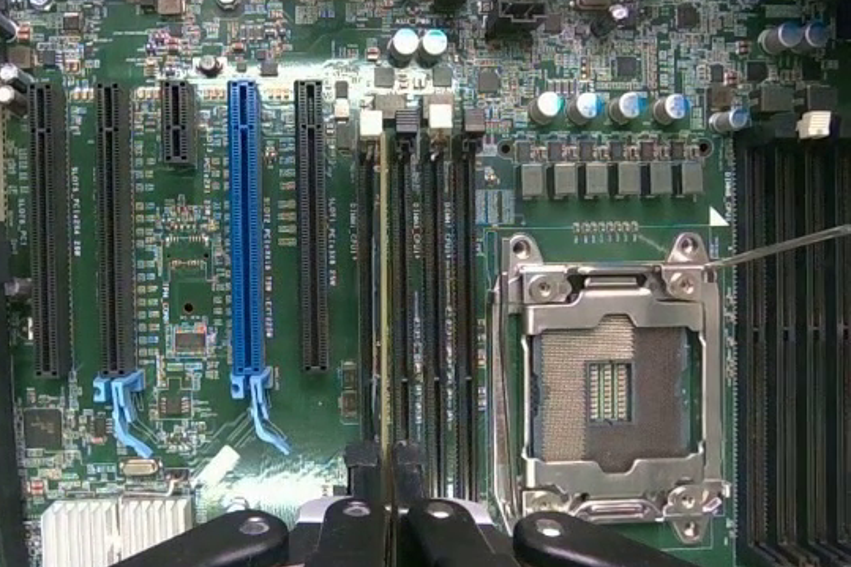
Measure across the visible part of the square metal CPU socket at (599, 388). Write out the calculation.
True size ≈ 7.6 cm
Edge pixels: (491, 388), (720, 388)
Size in pixels = 720 − 491 = 229 px
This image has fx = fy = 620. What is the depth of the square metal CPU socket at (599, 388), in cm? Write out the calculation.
Depth = focal length × true size / size in pixels = 620 × 7.6 / 229 = 20.6 cm
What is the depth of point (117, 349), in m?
0.194
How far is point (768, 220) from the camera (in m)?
0.203
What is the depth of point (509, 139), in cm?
20.1
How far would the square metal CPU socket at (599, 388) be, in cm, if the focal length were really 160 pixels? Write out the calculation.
Depth = focal length × true size / size in pixels = 160 × 7.6 / 229 = 5.3 cm
